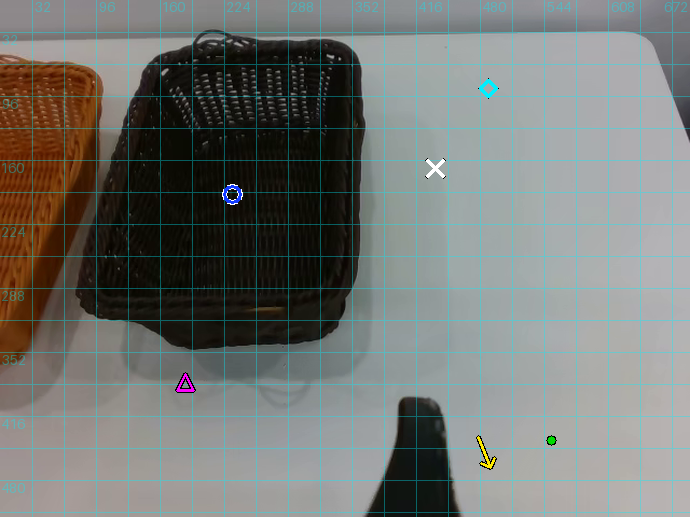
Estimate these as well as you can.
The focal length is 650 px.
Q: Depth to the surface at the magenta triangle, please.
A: approximately 508 mm
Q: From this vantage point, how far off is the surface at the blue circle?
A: approximately 603 mm
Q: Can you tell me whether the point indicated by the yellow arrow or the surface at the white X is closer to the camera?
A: the point indicated by the yellow arrow
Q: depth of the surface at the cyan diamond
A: approximately 673 mm
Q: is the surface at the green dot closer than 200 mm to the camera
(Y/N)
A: N
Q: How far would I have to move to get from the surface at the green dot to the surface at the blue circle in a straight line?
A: approximately 340 mm
